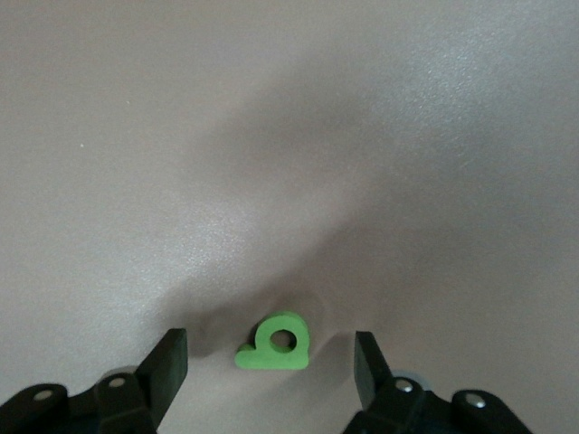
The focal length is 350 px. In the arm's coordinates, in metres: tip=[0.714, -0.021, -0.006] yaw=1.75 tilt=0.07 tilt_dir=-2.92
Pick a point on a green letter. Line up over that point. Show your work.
Green letter: pixel (274, 342)
Going straight down, the gripper lands at: (270, 353)
Gap right in the image ≈ 0.002 m
Gap up in the image ≈ 0.007 m
Image right, in the arm's axes = (cos(yaw), sin(yaw)) = (cos(1.75), sin(1.75)) = (-0.178, 0.984)
Image up, in the arm's axes = (-sin(yaw), cos(yaw)) = (-0.984, -0.178)
Move = gap right * image right + gap up * image up = 0.002 * (-0.178, 0.984) + 0.007 * (-0.984, -0.178) = (-0.007, 0.001) m
Goal = tip + move = (0.714, -0.021) + (-0.007, 0.001) = (0.707, -0.020) m
Distance to move = sqrt((-0.007)^2 + 0.001^2) = 0.007 m
Lined up to begin with (within 0.02 m)? 0.007 < 0.02, so yes
